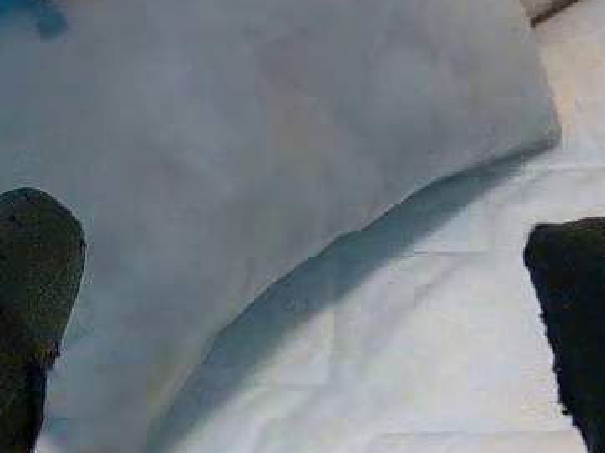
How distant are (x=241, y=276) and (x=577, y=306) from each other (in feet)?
0.679

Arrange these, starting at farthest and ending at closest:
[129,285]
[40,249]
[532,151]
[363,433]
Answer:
[532,151] → [363,433] → [129,285] → [40,249]

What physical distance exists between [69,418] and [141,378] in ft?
0.101

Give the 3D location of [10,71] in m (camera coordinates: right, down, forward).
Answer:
(-0.123, -0.065, 0.271)

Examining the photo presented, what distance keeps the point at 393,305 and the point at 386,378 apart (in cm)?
5.0

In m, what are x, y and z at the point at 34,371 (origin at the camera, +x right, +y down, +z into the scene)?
(-0.032, 0.017, 0.079)

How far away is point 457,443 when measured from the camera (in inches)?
11.98

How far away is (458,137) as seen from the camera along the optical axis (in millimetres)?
367

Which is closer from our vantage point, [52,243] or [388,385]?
[52,243]

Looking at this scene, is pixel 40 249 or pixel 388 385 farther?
pixel 388 385

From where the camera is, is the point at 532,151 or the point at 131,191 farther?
the point at 532,151

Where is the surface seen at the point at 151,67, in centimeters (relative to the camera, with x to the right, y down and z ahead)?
(-6.5, -6.8, 28.0)

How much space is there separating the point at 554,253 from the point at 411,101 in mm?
259

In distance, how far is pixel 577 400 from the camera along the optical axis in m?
0.093

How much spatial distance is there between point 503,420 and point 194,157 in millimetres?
178

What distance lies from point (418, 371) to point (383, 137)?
0.115 meters

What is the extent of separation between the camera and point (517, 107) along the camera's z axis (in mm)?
393

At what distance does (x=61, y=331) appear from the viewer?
0.091m

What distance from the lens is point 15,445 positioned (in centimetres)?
7.4

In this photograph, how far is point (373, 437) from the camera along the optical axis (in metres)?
0.311

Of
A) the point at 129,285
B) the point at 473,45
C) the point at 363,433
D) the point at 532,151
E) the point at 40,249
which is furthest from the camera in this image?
the point at 532,151

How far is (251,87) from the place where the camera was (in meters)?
0.298

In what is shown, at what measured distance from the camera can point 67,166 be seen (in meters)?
0.265
